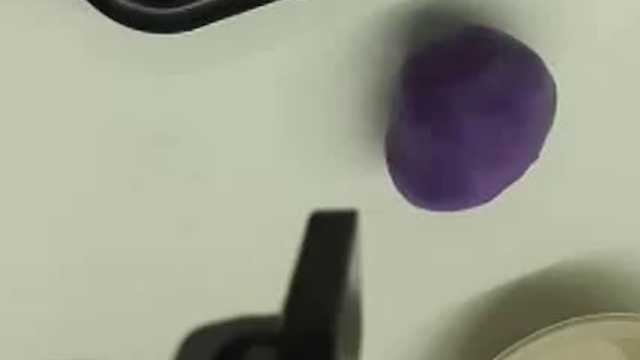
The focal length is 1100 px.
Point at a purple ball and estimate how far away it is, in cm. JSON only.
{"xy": [473, 112], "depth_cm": 44.1}
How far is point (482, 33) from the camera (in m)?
0.46
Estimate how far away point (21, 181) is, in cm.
47.8
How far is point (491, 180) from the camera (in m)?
0.45
